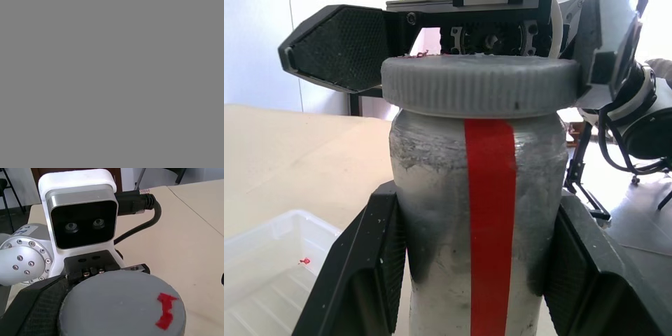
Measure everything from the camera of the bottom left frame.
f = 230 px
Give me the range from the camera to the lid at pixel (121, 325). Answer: Roughly 0.075 m
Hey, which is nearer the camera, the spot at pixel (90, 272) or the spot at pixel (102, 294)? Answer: The spot at pixel (102, 294)
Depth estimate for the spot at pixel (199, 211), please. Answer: Roughly 0.576 m
